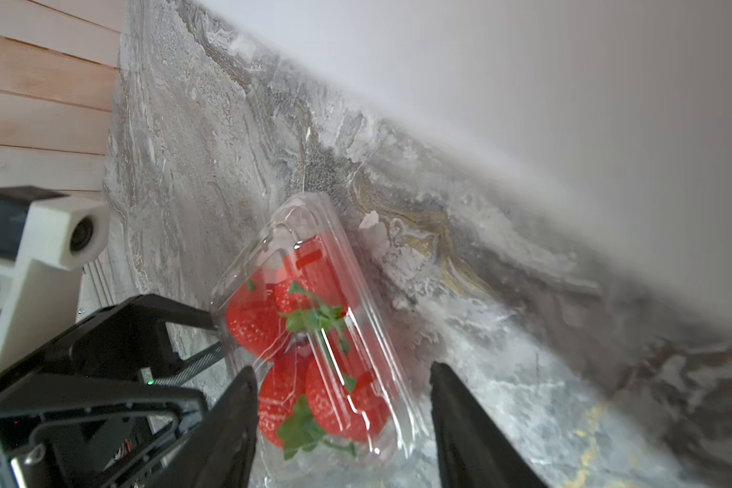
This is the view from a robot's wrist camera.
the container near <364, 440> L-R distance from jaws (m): 0.006 right
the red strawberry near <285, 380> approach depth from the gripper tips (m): 0.030
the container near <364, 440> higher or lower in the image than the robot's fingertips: lower
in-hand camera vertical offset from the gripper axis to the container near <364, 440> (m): 0.056 down
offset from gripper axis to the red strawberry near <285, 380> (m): 0.028 left / 0.041 down
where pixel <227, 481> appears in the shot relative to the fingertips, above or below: below
